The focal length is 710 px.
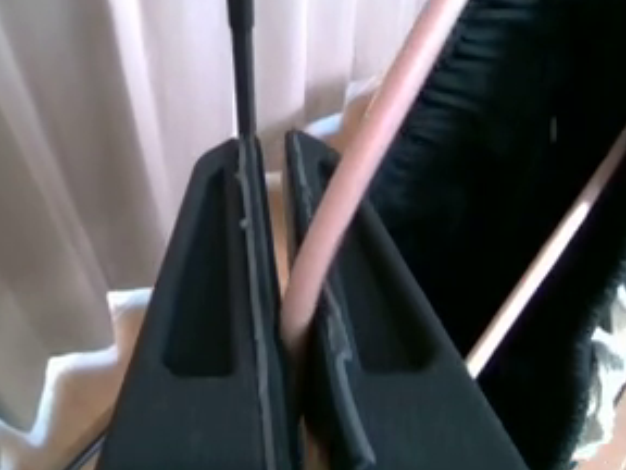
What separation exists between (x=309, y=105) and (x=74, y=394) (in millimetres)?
744

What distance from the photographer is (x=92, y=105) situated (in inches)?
37.39

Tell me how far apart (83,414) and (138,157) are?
1.631ft

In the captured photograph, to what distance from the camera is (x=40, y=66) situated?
873 millimetres

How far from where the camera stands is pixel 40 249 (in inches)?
38.79

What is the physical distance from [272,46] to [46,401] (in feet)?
2.481

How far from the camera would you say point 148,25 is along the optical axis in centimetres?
101.1

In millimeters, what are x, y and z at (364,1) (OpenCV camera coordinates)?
(101, -476, 1443)

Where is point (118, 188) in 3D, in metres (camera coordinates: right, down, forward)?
(-0.311, -0.075, 1.102)

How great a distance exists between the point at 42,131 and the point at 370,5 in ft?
2.618

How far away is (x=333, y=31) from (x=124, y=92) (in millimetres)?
578

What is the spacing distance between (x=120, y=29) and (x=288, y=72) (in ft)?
1.601

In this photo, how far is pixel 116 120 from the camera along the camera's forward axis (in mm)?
983

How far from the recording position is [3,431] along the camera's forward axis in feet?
3.978

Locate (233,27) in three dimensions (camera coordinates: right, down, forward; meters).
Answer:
(-0.082, -0.215, 0.717)

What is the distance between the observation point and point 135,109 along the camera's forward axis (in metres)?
0.982

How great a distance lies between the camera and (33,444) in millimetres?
1207

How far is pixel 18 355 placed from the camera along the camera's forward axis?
109.4 centimetres
